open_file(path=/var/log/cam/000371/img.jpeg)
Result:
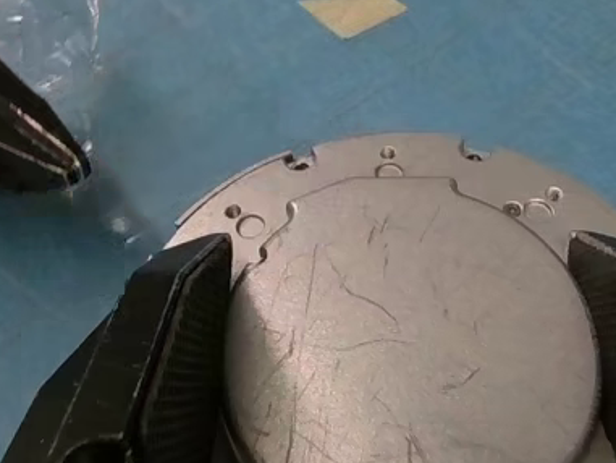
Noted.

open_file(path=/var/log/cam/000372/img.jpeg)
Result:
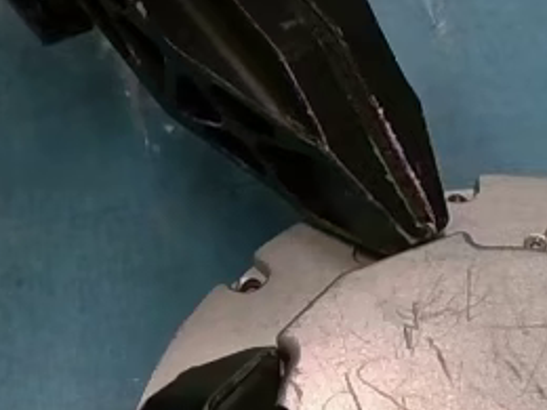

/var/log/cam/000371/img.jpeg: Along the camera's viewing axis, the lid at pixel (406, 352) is 8.7 cm out.
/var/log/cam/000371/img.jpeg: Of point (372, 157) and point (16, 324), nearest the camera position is point (372, 157).
